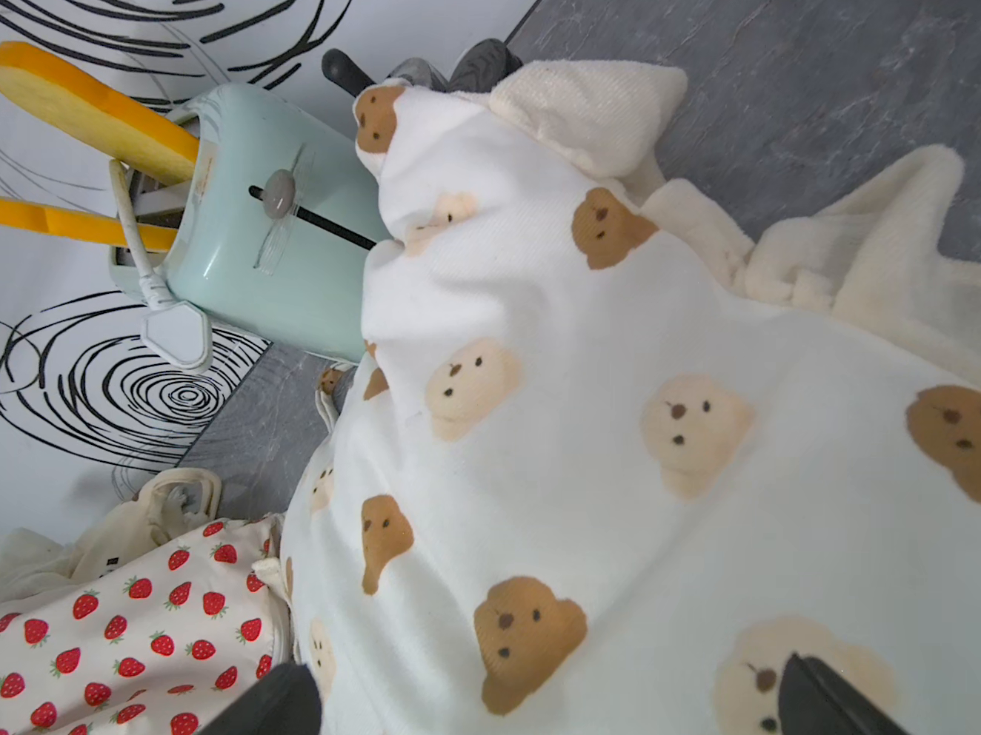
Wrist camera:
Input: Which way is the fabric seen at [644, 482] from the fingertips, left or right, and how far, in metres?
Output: Right by 0.029 metres.
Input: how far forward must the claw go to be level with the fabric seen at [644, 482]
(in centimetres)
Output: 6.7 centimetres.
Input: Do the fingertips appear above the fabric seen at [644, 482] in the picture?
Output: No.
